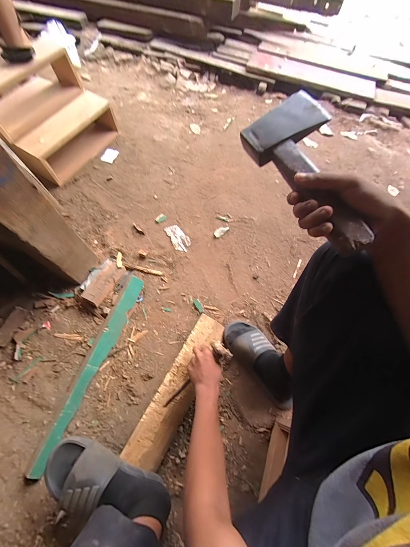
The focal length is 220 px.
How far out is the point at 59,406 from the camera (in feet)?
2.049

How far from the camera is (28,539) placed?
507mm

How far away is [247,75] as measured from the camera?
1264 millimetres

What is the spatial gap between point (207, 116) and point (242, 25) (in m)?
0.704

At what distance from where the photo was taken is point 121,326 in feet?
2.364

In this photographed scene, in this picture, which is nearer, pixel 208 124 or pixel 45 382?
pixel 45 382

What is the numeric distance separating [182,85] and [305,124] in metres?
1.394

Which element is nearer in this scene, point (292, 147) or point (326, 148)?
point (292, 147)

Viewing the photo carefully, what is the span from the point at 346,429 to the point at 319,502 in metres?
0.110

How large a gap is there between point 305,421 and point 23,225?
69.1 centimetres

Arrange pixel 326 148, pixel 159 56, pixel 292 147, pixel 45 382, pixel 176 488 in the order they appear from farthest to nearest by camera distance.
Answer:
pixel 159 56, pixel 326 148, pixel 45 382, pixel 176 488, pixel 292 147

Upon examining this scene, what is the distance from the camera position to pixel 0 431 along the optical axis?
593mm

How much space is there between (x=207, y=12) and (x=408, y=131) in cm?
130.4

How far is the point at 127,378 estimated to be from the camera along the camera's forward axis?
2.159 ft

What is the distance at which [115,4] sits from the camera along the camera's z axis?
1368 millimetres

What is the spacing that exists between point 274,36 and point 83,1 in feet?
3.924

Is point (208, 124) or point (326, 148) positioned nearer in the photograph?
point (326, 148)

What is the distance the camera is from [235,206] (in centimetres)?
94.4

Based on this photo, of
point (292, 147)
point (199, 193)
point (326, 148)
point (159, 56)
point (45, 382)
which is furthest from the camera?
point (159, 56)

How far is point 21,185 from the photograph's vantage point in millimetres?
470

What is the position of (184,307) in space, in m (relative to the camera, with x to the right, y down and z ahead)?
(-0.069, 0.113, 0.758)

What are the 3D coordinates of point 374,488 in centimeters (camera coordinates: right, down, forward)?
(19.6, 24.8, 26.0)

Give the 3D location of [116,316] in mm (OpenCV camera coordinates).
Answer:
(-283, 136, 715)
